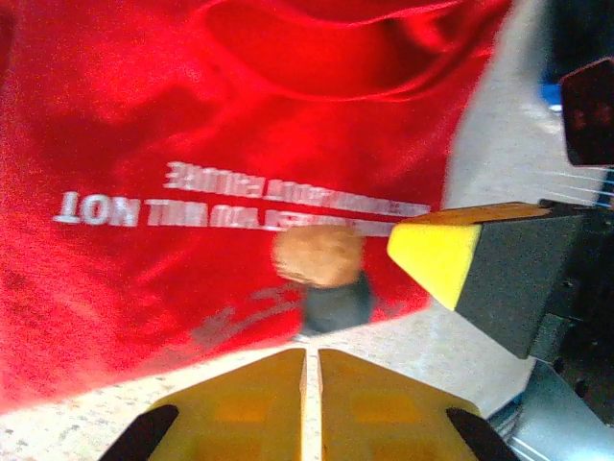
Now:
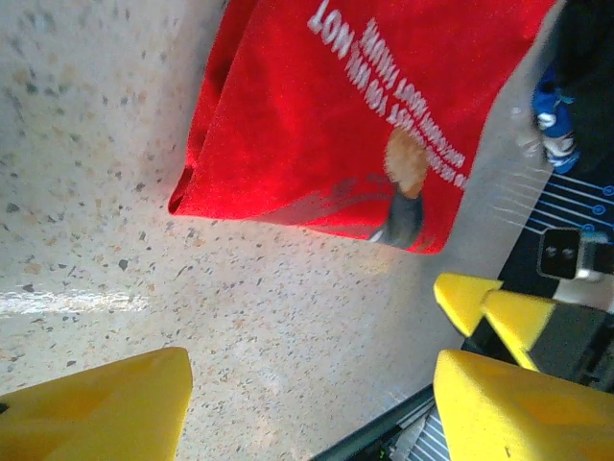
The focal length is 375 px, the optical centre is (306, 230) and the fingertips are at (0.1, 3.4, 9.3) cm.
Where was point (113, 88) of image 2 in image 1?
out of view
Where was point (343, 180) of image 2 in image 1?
[210, 317]
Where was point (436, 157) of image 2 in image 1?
[376, 224]
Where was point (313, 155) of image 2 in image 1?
[143, 317]
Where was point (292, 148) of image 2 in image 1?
[104, 325]
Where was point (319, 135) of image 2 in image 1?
[144, 297]
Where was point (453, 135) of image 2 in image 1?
[398, 190]
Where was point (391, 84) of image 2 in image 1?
[258, 193]
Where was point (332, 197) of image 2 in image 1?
[198, 339]
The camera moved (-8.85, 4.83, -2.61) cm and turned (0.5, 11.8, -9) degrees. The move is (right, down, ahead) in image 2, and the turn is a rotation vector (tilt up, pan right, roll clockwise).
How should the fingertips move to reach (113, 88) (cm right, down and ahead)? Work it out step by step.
Match in image 1: out of view, so can't triangulate
Depth ≈ 10.6 cm
Right of the camera = (x - centre x) * depth / focal length = (113 - 306) * 10.6 / 375 = -5.5 cm
Down from the camera = (y - centre y) * depth / focal length = (88 - 230) * 10.6 / 375 = -4.0 cm
Offset = (right, down, depth) - fingertips = (-5.5, -4.0, 10.6) - (0.1, 3.4, 9.3) = (-5.6, -7.4, 1.3) cm
Between the fingers? no
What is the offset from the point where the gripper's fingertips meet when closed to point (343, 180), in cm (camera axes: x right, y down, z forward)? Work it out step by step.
Match in image 1: (210, 317)
Lens distortion: small
With the camera's turn undone = (210, 317) rotated by (-0.5, -11.8, 9) degrees = (107, 304)
Shift in x = 107 - 343 = -236 px
Pixels from centre = 107 - 306 = -199 px
Depth = (focal length * move right - pixels from centre * move ahead) / shift = (375 * (-8.85) - (-199) * (-2.61)) / (-236) = (-3318.75 - 519.39) / (-236) = -3838.14 / (-236) = 16.3 cm
Right of the camera = (x - centre x) * depth / focal length = (343 - 306) * 16.3 / 375 = 1.6 cm
Down from the camera = (y - centre y) * depth / focal length = (180 - 230) * 16.3 / 375 = -2.2 cm
Offset = (right, down, depth) - fingertips = (1.6, -2.2, 16.3) - (0.1, 3.4, 9.3) = (1.5, -5.6, 7.0) cm
Between the fingers? no
